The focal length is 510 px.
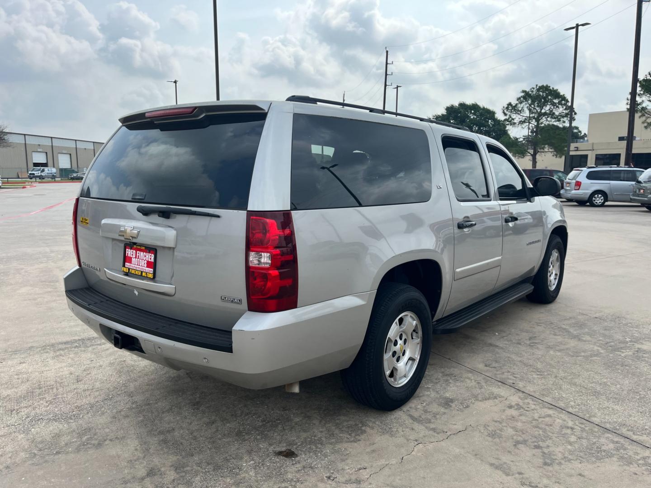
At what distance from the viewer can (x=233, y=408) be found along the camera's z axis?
129 inches

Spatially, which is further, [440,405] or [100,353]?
[100,353]

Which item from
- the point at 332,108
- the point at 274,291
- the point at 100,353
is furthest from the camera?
the point at 100,353

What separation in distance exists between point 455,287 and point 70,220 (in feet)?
40.1

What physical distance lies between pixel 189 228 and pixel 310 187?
2.18 feet

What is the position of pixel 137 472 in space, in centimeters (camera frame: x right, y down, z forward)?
(-96, 117, 258)

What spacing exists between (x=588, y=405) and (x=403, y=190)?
73.0 inches

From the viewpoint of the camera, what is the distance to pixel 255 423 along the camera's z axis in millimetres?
3078

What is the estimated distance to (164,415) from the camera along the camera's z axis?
3164mm

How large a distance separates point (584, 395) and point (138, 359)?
10.9 feet

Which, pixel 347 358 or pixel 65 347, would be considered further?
pixel 65 347

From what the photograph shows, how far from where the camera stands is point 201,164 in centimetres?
272

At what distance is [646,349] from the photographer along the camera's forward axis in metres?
4.29

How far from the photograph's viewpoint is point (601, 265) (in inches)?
309

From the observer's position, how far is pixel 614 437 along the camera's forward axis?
115 inches

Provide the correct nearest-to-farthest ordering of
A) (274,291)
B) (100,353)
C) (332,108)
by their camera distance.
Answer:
(274,291)
(332,108)
(100,353)

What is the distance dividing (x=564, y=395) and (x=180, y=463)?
8.28 ft

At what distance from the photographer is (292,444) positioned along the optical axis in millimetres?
2846

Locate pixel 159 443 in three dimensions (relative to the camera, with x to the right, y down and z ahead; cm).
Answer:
(-94, 112, 286)

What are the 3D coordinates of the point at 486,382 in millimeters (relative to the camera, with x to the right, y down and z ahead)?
(1163, 1003, 3650)

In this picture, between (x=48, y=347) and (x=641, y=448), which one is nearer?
(x=641, y=448)

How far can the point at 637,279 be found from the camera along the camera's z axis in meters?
6.81

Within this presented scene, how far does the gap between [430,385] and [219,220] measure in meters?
2.03
